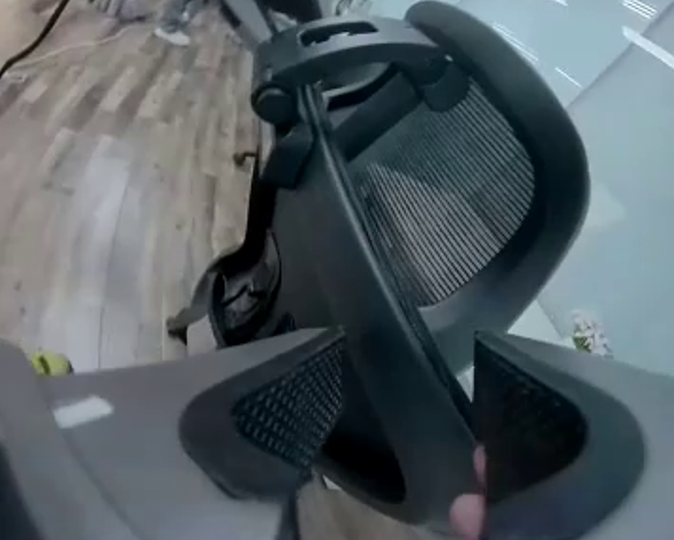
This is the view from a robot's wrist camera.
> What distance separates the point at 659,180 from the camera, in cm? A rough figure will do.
50 cm
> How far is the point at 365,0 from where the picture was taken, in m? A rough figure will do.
1.57 m
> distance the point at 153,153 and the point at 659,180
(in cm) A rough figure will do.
205 cm
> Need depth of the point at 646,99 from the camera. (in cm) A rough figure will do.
48 cm
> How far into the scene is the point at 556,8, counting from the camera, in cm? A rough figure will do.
67 cm
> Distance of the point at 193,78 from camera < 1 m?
no
